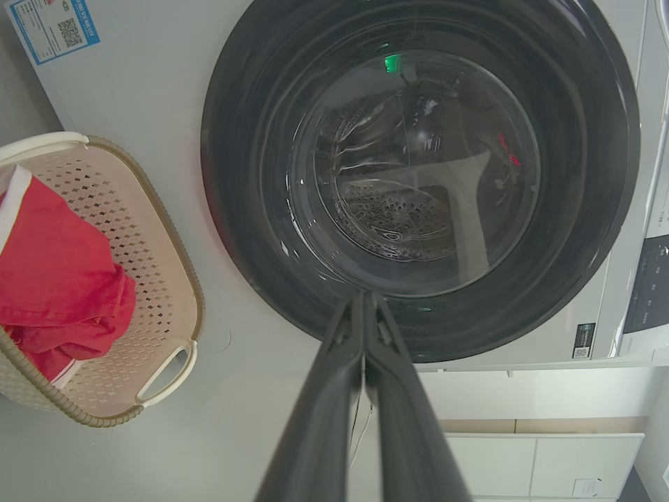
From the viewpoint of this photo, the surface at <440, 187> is 42.1 cm away.
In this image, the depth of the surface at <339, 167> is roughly 44.1 cm.
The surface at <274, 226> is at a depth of 42.5 cm.
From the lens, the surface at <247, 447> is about 79.8 cm away.
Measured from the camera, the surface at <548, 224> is 35.5 cm away.
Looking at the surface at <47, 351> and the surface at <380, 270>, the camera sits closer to the surface at <47, 351>.
